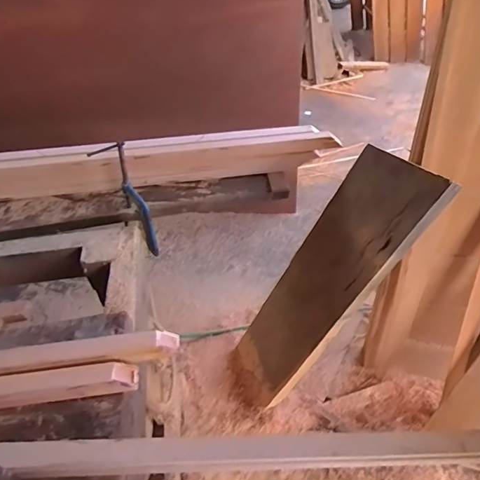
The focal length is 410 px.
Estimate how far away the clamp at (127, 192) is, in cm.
115.7
